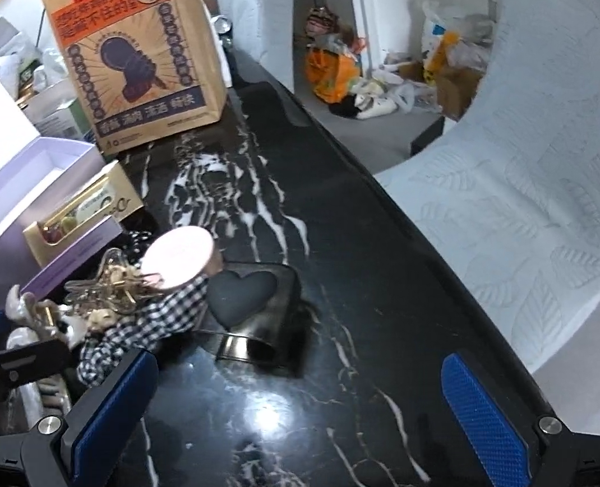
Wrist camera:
distance camera the brown paper bag at (139, 57) Answer: about 299 millimeters
distance camera the light blue covered chair at (560, 147) Answer: about 465 millimeters
distance camera the black heart case at (252, 309) Answer: about 150 millimeters
distance camera pixel (463, 249) Answer: about 521 millimeters
distance camera pixel (553, 191) Answer: about 491 millimeters
distance camera pixel (359, 304) Answer: about 180 millimeters
